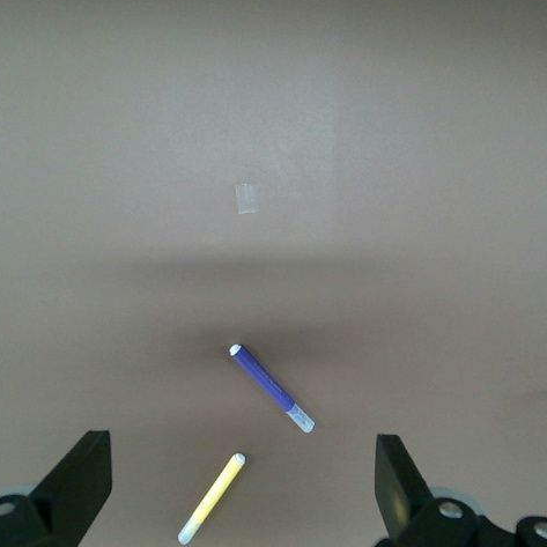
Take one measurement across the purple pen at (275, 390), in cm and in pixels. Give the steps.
True span ≈ 13.5 cm
Endpoints: (232, 345), (311, 428)
Apparent span = sqrt((311 - 232)^2 + (428 - 345)^2) = 115 px
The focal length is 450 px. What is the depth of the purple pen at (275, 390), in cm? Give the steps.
Depth = focal length * true span / apparent span = 450 * 13.5 / 115 = 52.8 cm
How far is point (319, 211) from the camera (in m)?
0.48
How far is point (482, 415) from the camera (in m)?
0.53
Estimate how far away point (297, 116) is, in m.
0.46
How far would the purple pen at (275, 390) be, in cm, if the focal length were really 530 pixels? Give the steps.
Depth = focal length * true span / apparent span = 530 * 13.5 / 115 = 62.2 cm
